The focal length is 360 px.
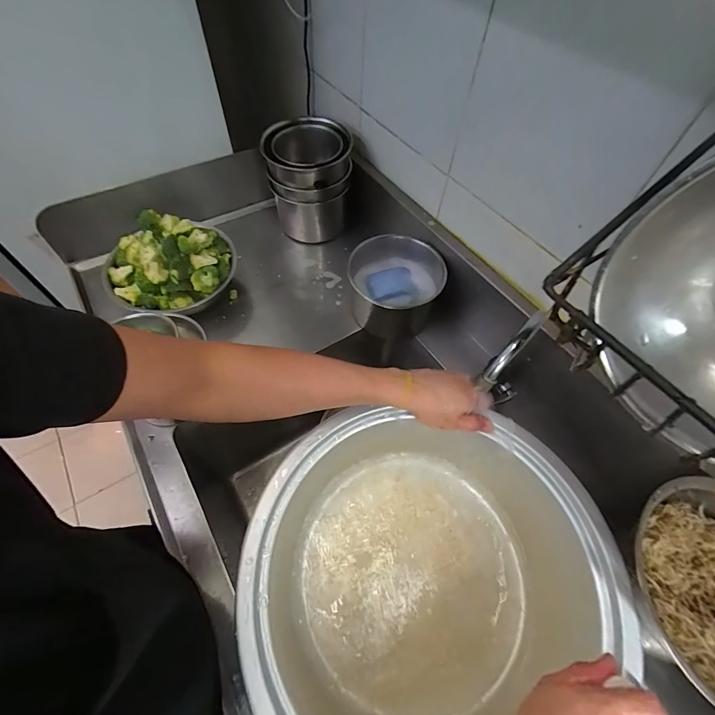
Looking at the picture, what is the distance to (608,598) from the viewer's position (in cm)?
40.9

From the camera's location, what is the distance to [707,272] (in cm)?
22.7

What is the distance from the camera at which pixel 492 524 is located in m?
0.58

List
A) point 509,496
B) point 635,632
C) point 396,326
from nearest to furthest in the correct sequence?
point 635,632, point 509,496, point 396,326

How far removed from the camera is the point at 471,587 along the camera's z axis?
21.02 inches

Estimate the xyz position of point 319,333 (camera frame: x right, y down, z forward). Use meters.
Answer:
(-0.084, -0.053, 0.799)

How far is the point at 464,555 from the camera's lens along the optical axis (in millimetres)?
554

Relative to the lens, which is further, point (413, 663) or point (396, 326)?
point (396, 326)

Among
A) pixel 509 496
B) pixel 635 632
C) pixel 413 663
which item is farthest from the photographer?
pixel 509 496

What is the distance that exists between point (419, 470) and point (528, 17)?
73.9cm

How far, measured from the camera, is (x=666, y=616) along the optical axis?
0.41m

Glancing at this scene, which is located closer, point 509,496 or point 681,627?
point 681,627

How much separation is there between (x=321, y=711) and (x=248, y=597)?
0.659 ft

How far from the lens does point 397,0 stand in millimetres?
735

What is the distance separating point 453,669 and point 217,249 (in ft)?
2.77

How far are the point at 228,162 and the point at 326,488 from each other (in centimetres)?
78.2

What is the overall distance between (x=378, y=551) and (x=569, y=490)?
28.2cm

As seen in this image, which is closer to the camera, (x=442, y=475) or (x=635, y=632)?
(x=635, y=632)

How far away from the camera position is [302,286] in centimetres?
89.2

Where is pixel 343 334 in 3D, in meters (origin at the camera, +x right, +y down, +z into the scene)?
(-0.031, -0.049, 0.783)

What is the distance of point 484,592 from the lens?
0.53m

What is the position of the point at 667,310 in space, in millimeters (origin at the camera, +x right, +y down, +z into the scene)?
(203, -31, 237)

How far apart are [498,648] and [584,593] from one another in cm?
14.1
